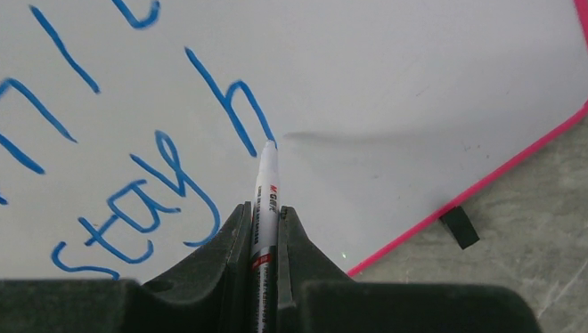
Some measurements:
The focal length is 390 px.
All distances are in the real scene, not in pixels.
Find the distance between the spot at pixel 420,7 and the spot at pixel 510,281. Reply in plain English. The estimated distance from the spot at pixel 510,281 to the spot at pixel 420,7 is 19.1 centimetres.
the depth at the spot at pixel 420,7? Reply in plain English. The z-distance from the camera to the spot at pixel 420,7 is 17.6 centimetres.
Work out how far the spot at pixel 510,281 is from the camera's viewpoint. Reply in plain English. The depth of the spot at pixel 510,281 is 26.0 centimetres.
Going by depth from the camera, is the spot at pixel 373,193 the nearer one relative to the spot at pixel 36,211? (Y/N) N
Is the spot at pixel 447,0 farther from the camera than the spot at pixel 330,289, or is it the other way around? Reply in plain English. In terms of distance to the camera, between the spot at pixel 447,0 and the spot at pixel 330,289 the larger belongs to the spot at pixel 447,0.
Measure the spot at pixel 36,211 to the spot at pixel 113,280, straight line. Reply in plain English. The estimated distance from the spot at pixel 113,280 to the spot at pixel 36,211 is 19.5 centimetres.
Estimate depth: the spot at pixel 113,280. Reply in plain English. Relative to the camera, the spot at pixel 113,280 sits at a depth of 3.4 centimetres.
